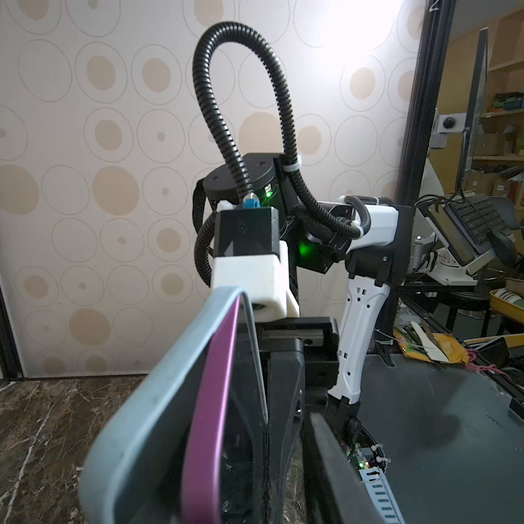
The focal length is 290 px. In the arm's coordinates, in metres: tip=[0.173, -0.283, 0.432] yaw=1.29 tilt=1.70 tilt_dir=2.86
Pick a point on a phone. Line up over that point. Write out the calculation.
Phone: at (208, 408)
Where the gripper would land: below the image
Gap right in the image ≈ -0.010 m
Gap up in the image ≈ -0.020 m, after correcting for the viewing angle (in raw pixels, the point is above the landing spot)
Image right, in the arm's axes = (cos(yaw), sin(yaw)) = (cos(1.29), sin(1.29)) = (0.277, 0.961)
Image up, in the arm's axes = (-sin(yaw), cos(yaw)) = (-0.961, 0.277)
Move = gap right * image right + gap up * image up = -0.010 * (0.277, 0.961) + (-0.020) * (-0.961, 0.277) = (0.016, -0.015) m
New position = tip + move = (0.173, -0.283) + (0.016, -0.015) = (0.189, -0.298) m
Length of the move = sqrt(0.016^2 + (-0.015)^2) = 0.022 m
Lined up before moving (within 0.02 m)? 0.022 >= 0.02, so no
